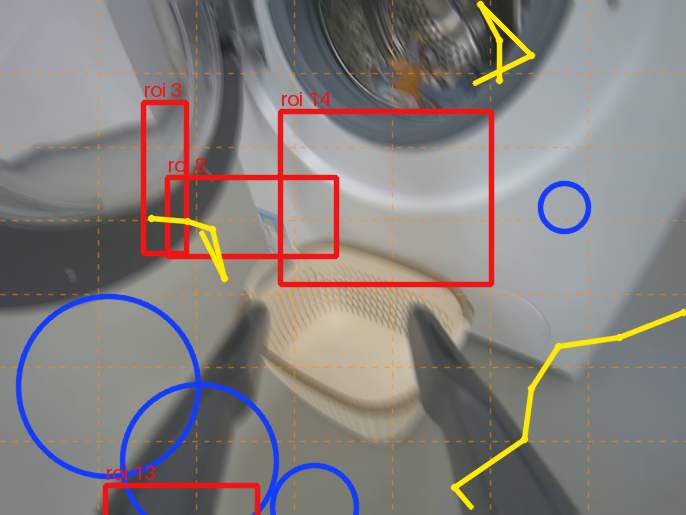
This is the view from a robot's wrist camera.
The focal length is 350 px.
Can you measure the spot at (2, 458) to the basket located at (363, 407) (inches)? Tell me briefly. 21.9 inches or so.
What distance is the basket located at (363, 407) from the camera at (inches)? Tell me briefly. Estimated at 13.5 inches.
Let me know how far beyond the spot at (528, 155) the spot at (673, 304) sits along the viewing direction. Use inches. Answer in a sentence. My estimate is 8.7 inches.
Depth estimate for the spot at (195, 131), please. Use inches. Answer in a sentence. I'd say 16.9 inches.
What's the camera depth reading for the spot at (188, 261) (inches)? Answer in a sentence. The spot at (188, 261) sits about 31.0 inches away.
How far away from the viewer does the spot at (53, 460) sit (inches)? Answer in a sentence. It's roughly 18.3 inches from the lens.
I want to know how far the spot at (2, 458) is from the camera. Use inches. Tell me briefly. Roughly 18.5 inches.
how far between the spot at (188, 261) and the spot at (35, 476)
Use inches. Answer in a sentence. It comes to 17.9 inches.
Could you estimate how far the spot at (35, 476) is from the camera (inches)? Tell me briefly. About 17.6 inches.
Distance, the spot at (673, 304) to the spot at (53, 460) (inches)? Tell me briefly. Roughly 37.9 inches.
